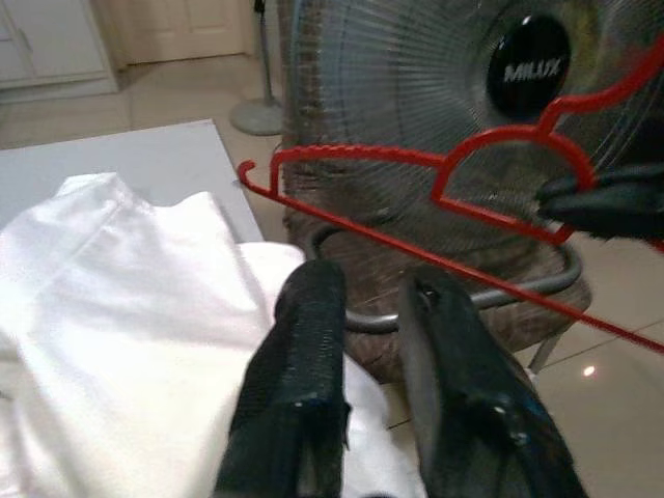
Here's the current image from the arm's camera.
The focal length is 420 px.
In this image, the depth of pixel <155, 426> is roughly 4.9 inches.
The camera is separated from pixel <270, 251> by 9.6 inches.
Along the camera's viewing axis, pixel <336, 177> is 21.3 inches out.
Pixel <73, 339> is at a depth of 6.0 inches.
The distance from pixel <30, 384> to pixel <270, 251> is 5.1 inches.
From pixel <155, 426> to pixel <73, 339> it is 2.1 inches.
